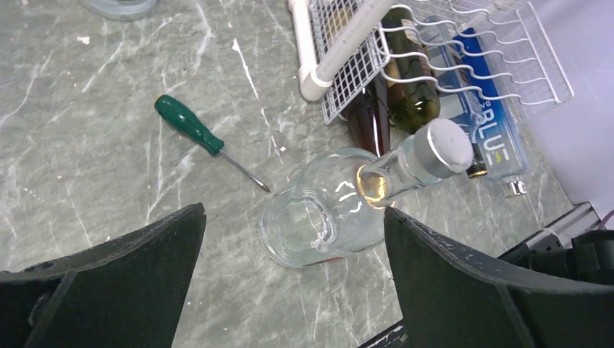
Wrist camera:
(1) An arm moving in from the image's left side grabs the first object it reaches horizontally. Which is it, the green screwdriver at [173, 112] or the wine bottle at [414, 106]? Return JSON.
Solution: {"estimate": "the green screwdriver"}
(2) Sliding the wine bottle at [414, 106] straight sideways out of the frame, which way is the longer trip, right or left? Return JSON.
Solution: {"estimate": "left"}
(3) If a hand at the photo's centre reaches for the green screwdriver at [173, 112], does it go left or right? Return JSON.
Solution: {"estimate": "left"}
